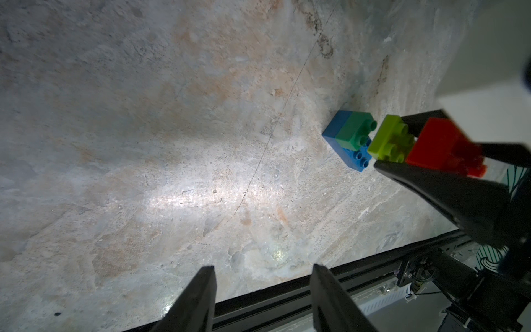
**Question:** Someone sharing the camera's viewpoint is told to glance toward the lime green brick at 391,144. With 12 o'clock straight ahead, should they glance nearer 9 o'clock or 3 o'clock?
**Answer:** 3 o'clock

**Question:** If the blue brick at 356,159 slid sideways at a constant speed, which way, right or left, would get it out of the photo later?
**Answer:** left

